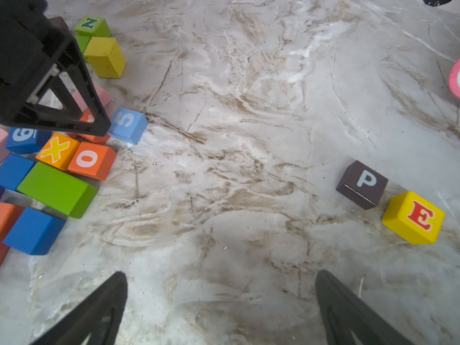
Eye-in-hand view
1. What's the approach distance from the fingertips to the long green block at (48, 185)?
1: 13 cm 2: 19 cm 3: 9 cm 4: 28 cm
3
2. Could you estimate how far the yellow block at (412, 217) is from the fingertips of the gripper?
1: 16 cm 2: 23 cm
1
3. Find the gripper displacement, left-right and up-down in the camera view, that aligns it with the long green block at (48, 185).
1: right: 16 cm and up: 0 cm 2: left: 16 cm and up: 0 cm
2
